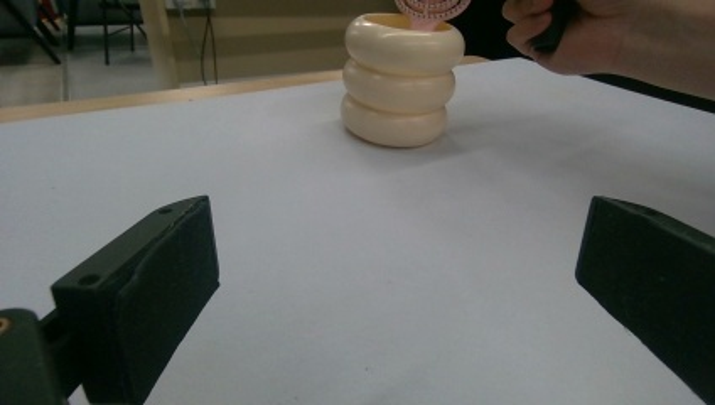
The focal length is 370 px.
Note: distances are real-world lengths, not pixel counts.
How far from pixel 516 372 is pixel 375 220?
0.403 feet

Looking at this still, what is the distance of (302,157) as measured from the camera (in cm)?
31.3

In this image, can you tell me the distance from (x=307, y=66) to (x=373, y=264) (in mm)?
1597

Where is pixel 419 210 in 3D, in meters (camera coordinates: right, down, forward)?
(0.044, 0.005, 0.264)

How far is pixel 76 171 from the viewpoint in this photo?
0.877 feet

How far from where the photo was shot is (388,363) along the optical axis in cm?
16.5

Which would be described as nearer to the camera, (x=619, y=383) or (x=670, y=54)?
(x=619, y=383)

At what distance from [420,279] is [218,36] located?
1.505 meters

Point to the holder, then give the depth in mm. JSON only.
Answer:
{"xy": [397, 80], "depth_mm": 300}

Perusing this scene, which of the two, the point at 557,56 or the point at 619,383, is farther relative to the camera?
the point at 557,56

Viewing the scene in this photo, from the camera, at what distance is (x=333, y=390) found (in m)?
0.153

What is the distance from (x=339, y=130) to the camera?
0.362 m

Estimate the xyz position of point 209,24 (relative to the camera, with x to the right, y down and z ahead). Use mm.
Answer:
(-562, -679, 1384)

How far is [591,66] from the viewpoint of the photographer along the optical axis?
0.287 meters

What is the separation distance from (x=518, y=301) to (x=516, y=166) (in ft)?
0.550

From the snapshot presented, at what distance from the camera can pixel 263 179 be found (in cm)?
28.0

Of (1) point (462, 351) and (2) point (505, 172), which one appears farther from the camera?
(2) point (505, 172)

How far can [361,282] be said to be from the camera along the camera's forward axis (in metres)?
0.203
